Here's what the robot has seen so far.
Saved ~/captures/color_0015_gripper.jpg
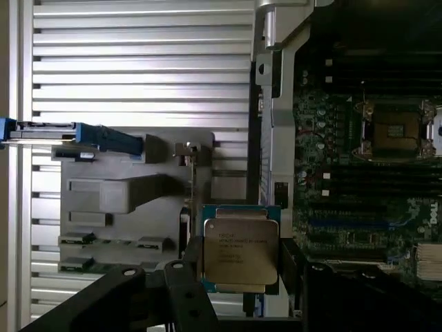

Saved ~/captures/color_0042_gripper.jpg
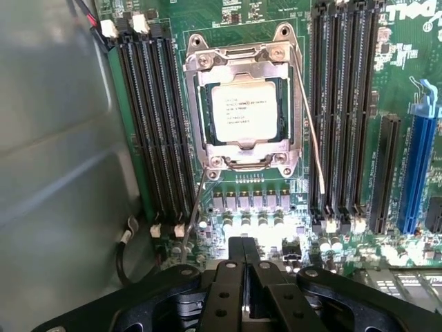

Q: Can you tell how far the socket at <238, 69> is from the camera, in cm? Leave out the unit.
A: 17.4
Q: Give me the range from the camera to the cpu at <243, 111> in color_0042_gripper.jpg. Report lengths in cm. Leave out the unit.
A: 18.3
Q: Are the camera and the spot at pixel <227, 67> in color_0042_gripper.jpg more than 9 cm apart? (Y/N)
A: Y
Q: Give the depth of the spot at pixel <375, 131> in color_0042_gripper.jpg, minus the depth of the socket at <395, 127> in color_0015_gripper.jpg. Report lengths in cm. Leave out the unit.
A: -14.6
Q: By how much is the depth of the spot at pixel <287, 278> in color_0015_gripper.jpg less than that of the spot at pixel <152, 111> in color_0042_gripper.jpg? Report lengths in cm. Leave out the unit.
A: 6.9
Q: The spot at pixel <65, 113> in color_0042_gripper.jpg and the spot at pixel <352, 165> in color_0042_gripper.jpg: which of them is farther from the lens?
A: spot at pixel <352, 165> in color_0042_gripper.jpg
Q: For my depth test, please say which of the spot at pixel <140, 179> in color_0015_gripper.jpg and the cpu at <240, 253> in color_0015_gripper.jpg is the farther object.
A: spot at pixel <140, 179> in color_0015_gripper.jpg
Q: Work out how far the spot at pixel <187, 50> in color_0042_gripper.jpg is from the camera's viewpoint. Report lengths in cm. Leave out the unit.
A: 17.9
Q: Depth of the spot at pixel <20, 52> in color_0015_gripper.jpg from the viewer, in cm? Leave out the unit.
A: 39.6
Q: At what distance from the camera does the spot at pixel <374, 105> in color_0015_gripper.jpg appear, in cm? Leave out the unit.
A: 33.5
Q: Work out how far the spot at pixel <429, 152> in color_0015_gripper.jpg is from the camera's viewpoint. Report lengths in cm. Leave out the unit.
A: 32.8
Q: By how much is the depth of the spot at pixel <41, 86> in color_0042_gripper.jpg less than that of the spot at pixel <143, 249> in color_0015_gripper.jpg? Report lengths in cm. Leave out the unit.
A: 22.5
